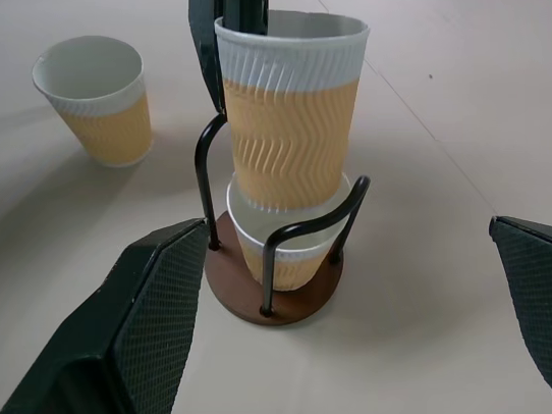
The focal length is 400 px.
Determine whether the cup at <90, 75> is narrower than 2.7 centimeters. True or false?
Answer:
false
